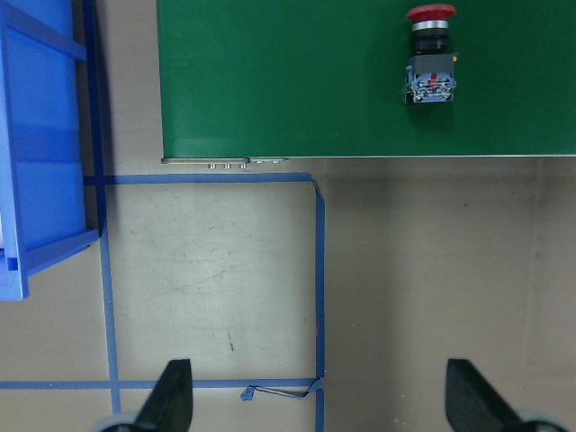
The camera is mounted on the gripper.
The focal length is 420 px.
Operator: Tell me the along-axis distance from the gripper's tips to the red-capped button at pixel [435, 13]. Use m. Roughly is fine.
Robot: 0.22 m
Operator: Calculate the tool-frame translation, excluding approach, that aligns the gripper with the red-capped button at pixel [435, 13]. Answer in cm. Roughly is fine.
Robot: right by 11 cm, up by 21 cm
